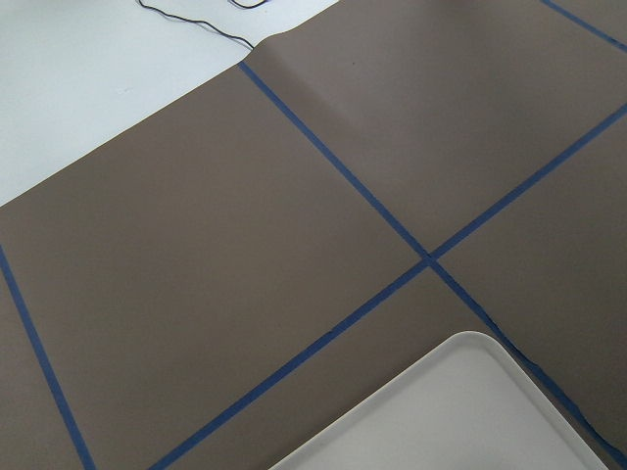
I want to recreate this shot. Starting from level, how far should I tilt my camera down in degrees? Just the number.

63

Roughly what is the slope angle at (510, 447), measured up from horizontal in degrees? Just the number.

1

